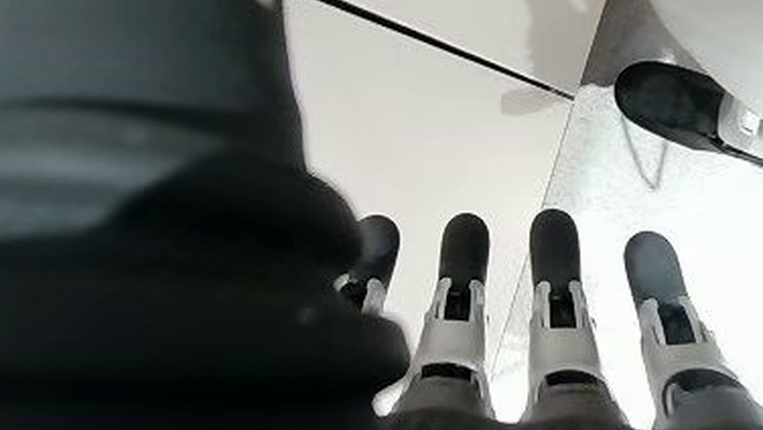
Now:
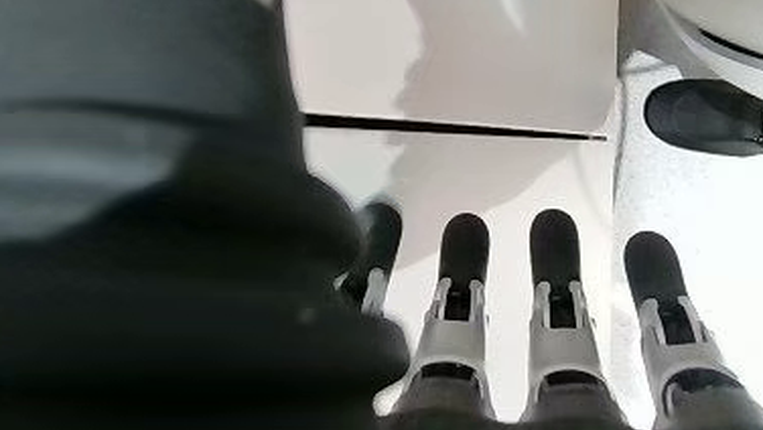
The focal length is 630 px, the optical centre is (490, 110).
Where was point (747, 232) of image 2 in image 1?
[677, 220]
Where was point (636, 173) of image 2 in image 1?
[590, 139]
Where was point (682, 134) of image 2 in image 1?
[643, 113]
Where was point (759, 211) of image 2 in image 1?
[694, 204]
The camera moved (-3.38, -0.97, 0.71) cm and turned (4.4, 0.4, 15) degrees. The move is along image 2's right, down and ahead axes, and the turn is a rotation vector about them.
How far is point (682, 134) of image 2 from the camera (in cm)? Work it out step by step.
Same point in image 1: (643, 113)
Lens distortion: small
Corrected for the turn = (643, 113) rotated by (-4.4, -0.4, -15) degrees = (640, 122)
Shift in x = 640 - 682 = -42 px
Pixels from centre = 640 - 490 = 150 px
Depth = (focal length × move right - pixels from centre × move ahead) / shift = (630 × (-3.38) - 150 × 0.71) / (-42) = (-2129.4 - 106.5) / (-42) = -2235.9 / (-42) = 53.2 cm
